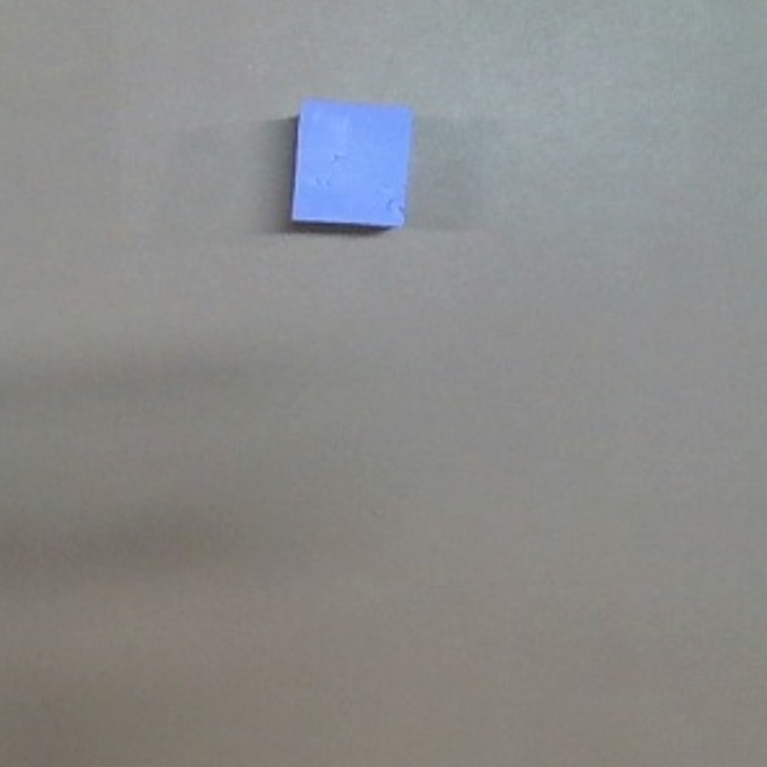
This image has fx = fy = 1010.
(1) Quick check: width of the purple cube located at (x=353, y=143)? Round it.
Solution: Around 6cm
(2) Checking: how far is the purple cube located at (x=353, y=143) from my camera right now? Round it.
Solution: Around 53cm
